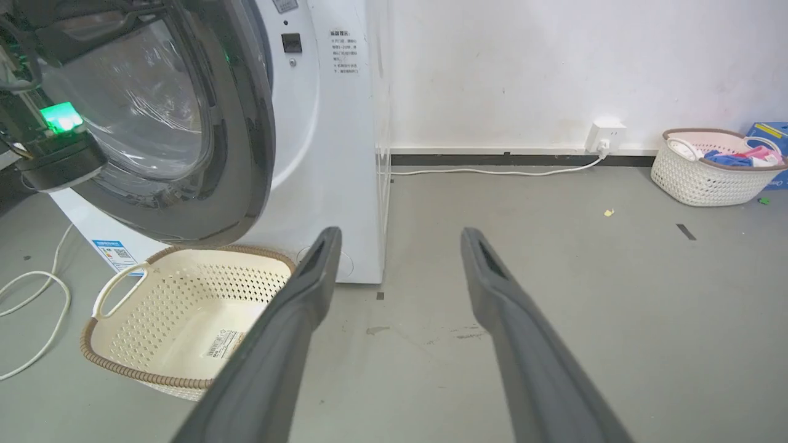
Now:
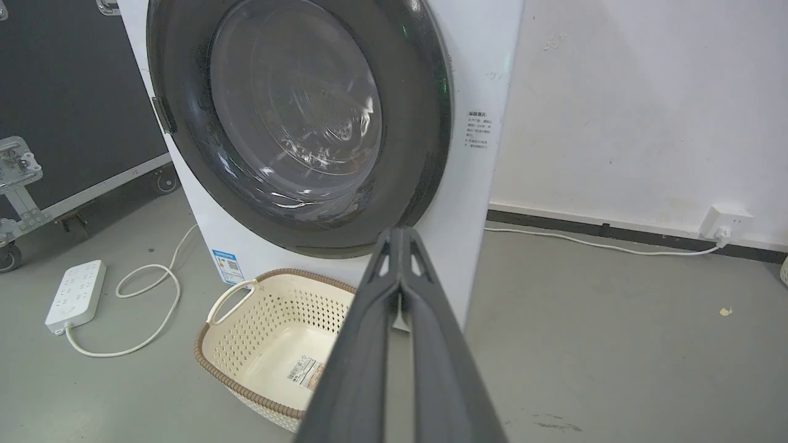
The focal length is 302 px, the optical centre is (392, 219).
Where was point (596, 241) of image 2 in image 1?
[500, 170]
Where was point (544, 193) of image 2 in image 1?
[449, 130]
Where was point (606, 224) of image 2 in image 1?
[507, 152]
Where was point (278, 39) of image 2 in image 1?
out of view
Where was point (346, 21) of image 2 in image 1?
out of view
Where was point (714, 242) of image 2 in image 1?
[597, 155]
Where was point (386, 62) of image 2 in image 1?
out of view
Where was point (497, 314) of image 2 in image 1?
[415, 250]
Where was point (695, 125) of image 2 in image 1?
[572, 47]
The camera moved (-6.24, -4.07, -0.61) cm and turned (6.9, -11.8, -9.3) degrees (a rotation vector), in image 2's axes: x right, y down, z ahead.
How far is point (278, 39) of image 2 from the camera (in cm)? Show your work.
In image 1: out of view, so can't triangulate
Estimated depth ≈ 43.4 cm
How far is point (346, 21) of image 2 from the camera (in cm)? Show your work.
In image 1: out of view, so can't triangulate
Estimated depth ≈ 35.2 cm
